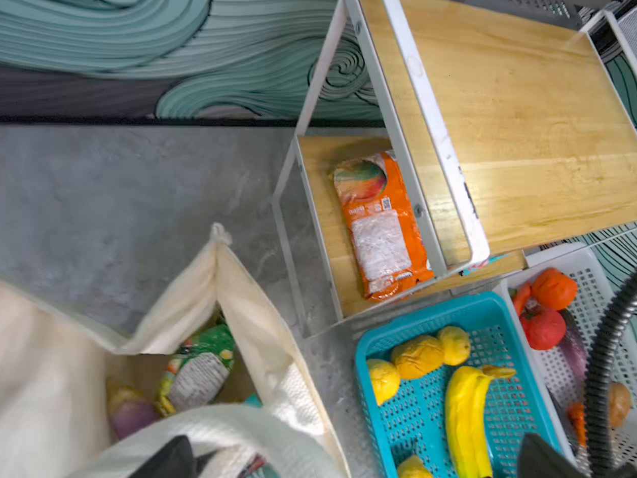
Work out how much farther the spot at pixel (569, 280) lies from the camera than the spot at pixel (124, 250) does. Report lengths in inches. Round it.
5
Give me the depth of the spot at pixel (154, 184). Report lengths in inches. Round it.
20
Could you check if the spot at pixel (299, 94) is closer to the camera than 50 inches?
Yes
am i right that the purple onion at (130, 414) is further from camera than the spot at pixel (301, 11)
No
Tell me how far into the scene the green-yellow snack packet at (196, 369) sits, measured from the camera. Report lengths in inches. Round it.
14
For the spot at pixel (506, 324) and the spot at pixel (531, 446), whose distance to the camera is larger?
spot at pixel (506, 324)
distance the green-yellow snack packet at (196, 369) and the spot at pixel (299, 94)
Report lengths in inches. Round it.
17
